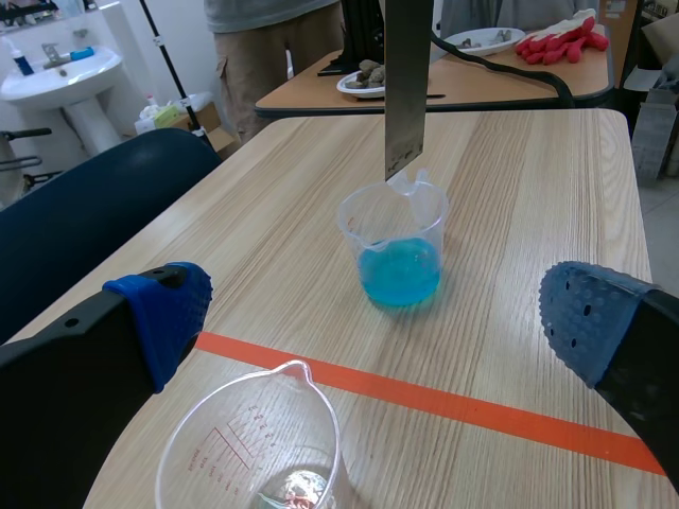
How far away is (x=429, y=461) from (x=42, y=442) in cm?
24.6

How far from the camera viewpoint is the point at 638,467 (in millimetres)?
243

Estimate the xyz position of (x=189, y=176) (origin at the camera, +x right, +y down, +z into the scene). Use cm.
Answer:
(-25.7, -14.5, 70.0)

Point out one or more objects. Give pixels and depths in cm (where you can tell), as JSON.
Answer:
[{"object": "flat grey metal strip", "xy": [404, 85]}, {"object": "person", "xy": [271, 41], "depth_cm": 112.7}]

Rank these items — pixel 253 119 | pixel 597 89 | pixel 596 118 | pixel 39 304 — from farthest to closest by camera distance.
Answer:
pixel 253 119, pixel 597 89, pixel 596 118, pixel 39 304

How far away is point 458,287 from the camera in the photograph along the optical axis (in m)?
0.383

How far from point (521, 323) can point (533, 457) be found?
4.38 inches

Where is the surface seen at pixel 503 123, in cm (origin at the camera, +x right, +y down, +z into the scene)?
(24.3, -21.0, 62.6)

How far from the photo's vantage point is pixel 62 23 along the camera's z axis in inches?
79.95

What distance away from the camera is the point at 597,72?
698 millimetres

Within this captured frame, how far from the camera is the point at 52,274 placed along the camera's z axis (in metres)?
0.561

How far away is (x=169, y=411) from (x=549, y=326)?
0.328m

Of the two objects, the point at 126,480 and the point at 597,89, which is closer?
the point at 126,480

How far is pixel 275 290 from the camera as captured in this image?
1.419ft

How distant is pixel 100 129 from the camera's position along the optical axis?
215.0 cm

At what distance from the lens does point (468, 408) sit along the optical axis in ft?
0.956

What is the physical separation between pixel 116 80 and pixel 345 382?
2.293 m

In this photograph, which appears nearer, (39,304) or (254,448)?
(254,448)
